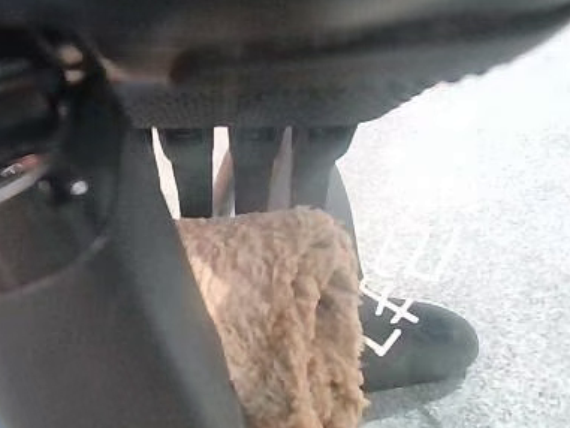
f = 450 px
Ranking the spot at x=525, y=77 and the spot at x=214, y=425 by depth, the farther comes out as the spot at x=525, y=77.
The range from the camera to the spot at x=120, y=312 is 5.4 centimetres.
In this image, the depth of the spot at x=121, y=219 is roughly 5.3 centimetres.
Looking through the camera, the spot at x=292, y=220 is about 9.7 centimetres away.
